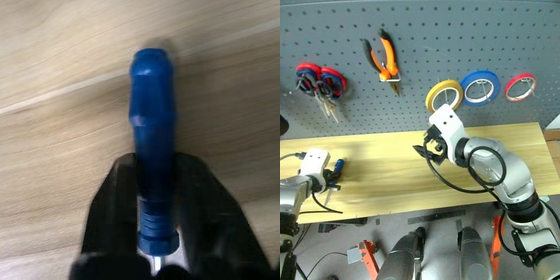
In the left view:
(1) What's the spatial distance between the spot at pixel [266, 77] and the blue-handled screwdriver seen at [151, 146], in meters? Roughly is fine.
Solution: ~0.06 m
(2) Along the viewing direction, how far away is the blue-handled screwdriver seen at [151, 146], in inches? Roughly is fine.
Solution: ~4 in
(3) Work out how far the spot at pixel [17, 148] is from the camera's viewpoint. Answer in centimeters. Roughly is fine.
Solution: ~13 cm
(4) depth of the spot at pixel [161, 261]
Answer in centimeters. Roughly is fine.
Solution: ~11 cm
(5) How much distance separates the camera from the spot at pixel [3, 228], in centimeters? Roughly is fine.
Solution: ~14 cm
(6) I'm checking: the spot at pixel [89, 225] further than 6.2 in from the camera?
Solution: no
